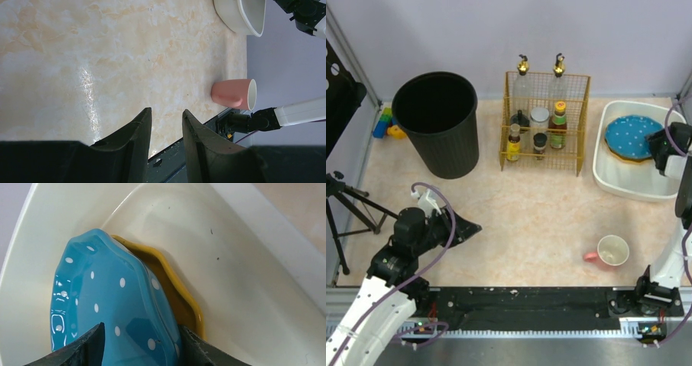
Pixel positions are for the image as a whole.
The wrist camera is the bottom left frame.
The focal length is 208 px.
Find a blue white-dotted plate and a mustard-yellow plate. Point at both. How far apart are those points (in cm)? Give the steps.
Blue white-dotted plate: at (105, 307), depth ≈ 17.3 cm
Mustard-yellow plate: at (182, 307), depth ≈ 15.5 cm
Difference across the image ≈ 6.1 cm
Depth difference = 17.3 − 15.5 = 1.8 cm
Distance = √(difference across the image² + depth difference²) = √(6.1² + 1.8²) = 6.4 cm
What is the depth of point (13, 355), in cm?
23.3
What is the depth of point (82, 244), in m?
0.182
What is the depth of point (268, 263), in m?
0.126
